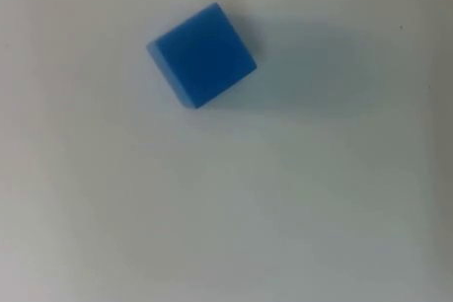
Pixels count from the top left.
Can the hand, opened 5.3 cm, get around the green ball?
This image doesn't seem to have a green ball in it.
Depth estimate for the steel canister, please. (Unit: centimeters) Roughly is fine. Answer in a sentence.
The camera can't see the steel canister from here.
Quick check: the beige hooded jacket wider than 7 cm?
The camera can't see the beige hooded jacket from here.
how wide would u say the small blue cube is
(Unit: centimeters) Roughly is fine. Tell me briefly.
Just about 4 cm.
